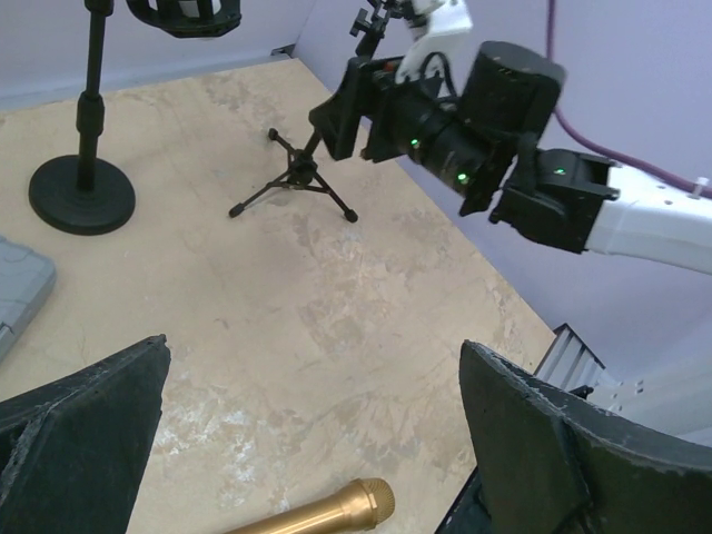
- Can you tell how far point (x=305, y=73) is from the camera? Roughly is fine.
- 0.90 meters
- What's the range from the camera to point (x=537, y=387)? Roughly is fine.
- 0.11 meters
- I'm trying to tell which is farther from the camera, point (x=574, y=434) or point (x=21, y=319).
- Point (x=21, y=319)
